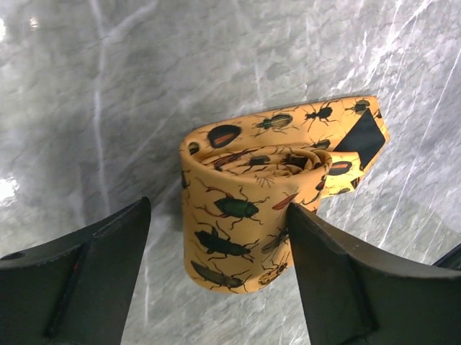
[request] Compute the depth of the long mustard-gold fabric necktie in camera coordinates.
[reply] I'd say 164 millimetres.
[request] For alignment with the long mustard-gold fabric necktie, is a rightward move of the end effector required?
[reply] Yes
